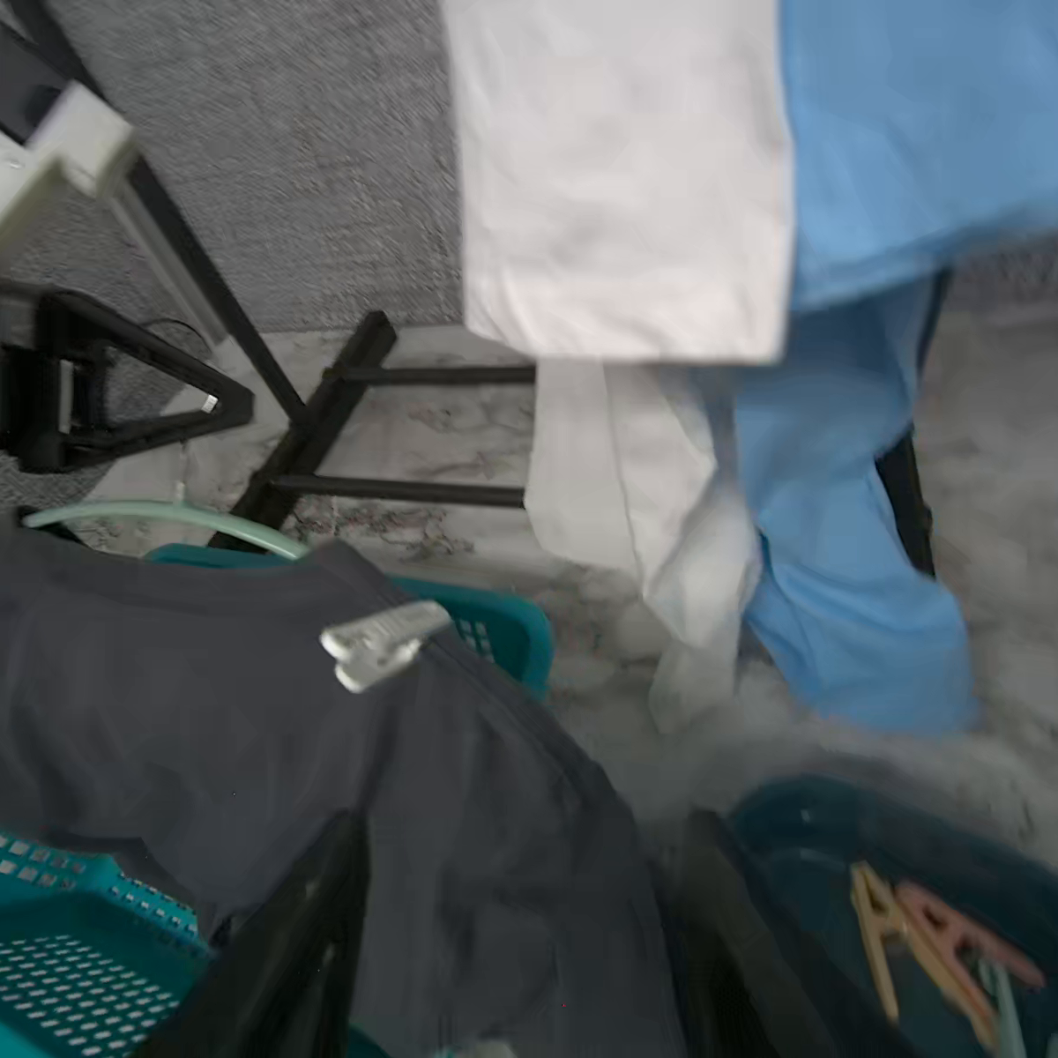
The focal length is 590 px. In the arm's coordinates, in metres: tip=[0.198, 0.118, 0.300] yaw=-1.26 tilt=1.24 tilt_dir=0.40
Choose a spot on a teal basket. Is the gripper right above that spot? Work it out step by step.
Teal basket: at (44, 957)
Spot straight below the gripper: (668, 1035)
Gap right in the picture ≈ -0.359 m
Gap up in the picture ≈ 0.032 m
Picture right, in the arm's axes = (cos(yaw), sin(yaw)) = (cos(-1.26), sin(-1.26)) = (0.306, -0.952)
Picture up, in the arm's axes = (-sin(yaw), cos(yaw)) = (0.952, 0.306)
Move = gap right * picture right + gap up * picture up = -0.359 * (0.306, -0.952) + 0.032 * (0.952, 0.306) = (-0.079, 0.352) m
Goal = tip + move = (0.198, 0.118) + (-0.079, 0.352) = (0.119, 0.470) m
Length of the move = sqrt((-0.079)^2 + 0.352^2) = 0.361 m
Lined up (within 0.02 m)? 0.361 >= 0.02, so no
